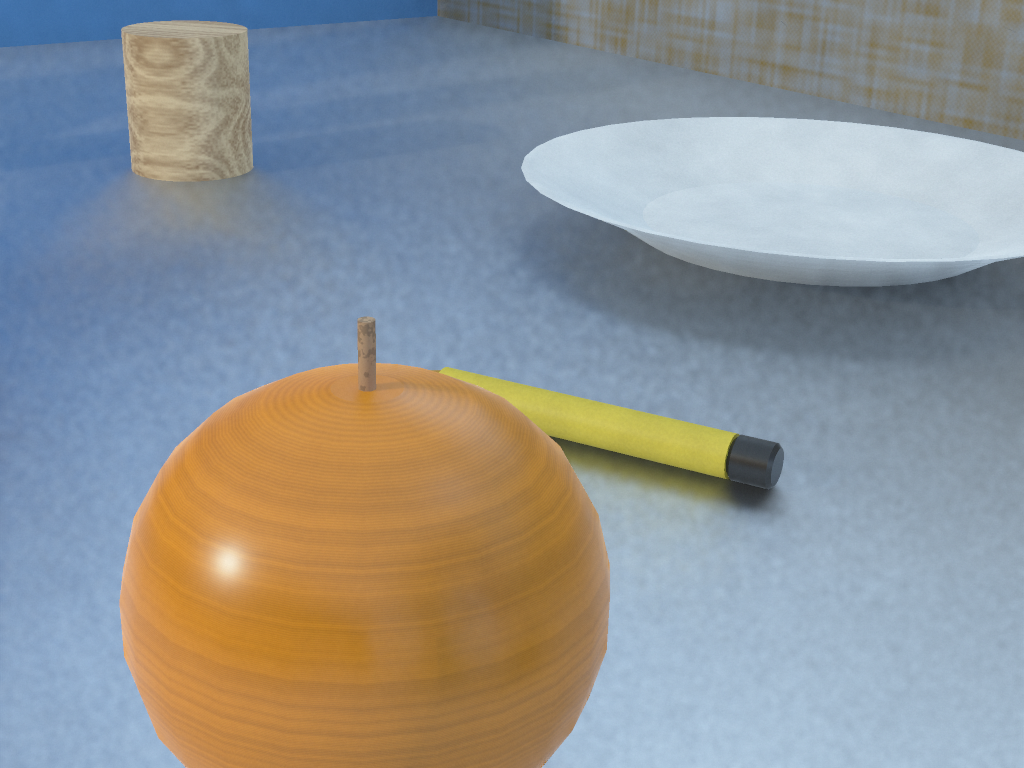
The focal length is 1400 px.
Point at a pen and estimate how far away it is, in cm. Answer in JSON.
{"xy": [640, 432], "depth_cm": 32.7}
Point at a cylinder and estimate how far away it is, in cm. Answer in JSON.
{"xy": [188, 100], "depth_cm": 55.5}
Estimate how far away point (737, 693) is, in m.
0.24
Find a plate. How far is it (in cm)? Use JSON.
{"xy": [795, 196], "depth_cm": 55.5}
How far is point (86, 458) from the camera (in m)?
0.33
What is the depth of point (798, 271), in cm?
44.9
